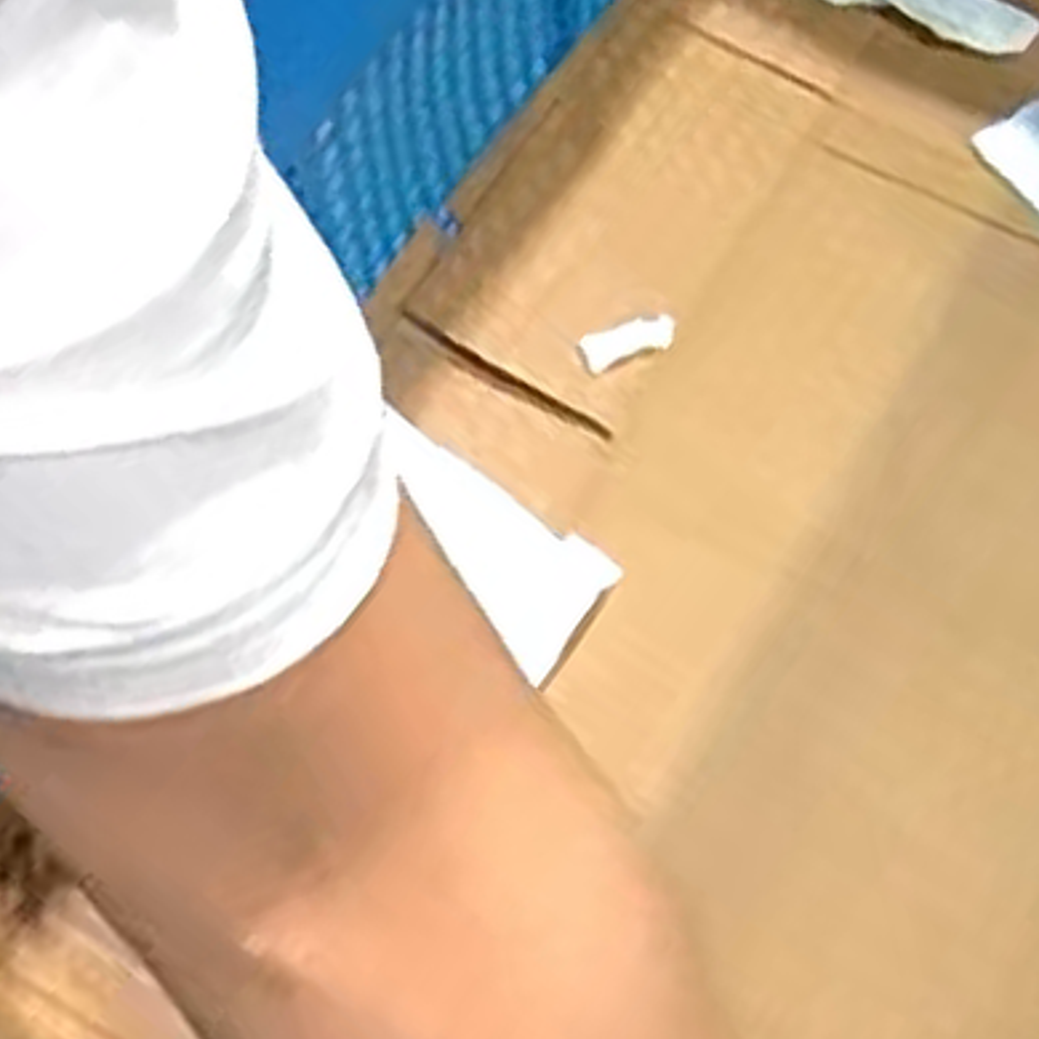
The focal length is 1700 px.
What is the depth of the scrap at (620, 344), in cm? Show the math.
Edge pixels: (580, 356), (675, 321)
True size ≈ 3.8 cm
Size in pixels = √((675 - 580)² + (356 - 321)²) = 101 px
Depth = focal length × true size / size in pixels = 1700 × 3.8 / 101 = 64.0 cm
